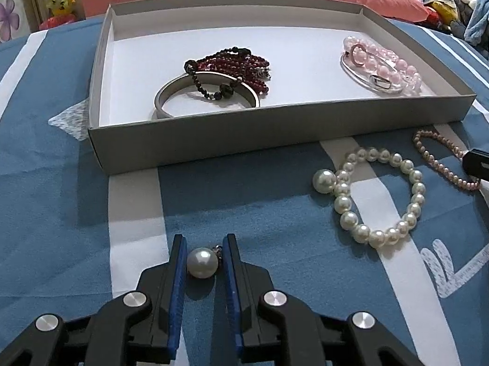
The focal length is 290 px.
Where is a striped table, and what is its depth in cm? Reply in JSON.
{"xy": [18, 196], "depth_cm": 14.7}
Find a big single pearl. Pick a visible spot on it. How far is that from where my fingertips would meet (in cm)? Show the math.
Where the fingertips would meet: pixel (204, 247), depth ≈ 13.1 cm
Big single pearl: pixel (202, 263), depth ≈ 11.8 cm
Ahead = object depth − fingertip depth = 11.8 − 13.1 = -1.3 cm
Right of the fingertips ≈ -0.1 cm
Down from the fingertips ≈ 0.4 cm
Straight-line distance = √(ahead² + right² + down²) = √((-1.3)² + (-0.1)² + 0.4²) = 1.4 cm
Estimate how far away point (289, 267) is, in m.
0.124
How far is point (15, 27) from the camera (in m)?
1.361
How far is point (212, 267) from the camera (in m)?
0.119
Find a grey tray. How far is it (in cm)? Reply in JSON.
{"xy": [252, 142], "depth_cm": 15.9}
